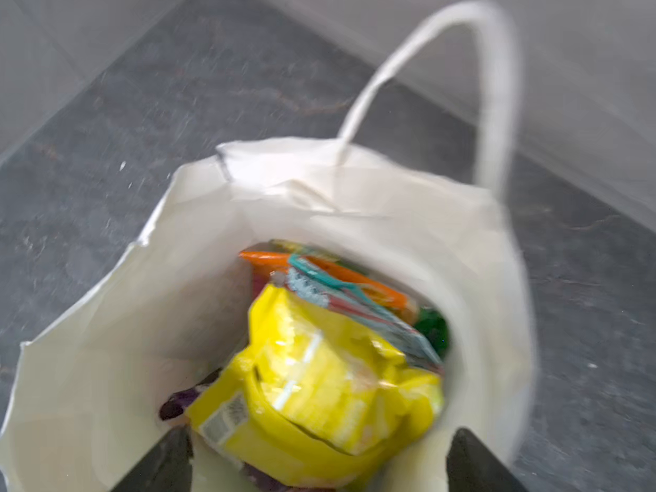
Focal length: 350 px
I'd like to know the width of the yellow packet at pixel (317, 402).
11.1 cm

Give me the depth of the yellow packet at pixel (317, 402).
19.3 cm

